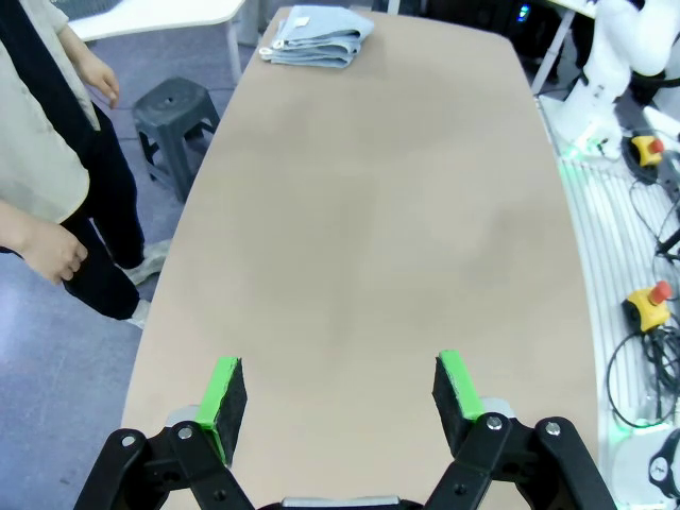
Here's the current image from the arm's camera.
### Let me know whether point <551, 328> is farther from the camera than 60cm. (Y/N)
N

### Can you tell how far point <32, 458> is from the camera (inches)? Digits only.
40.3

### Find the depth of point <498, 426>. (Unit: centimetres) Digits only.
9.3

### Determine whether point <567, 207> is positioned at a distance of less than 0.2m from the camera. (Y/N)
N

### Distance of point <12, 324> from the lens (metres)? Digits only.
1.257

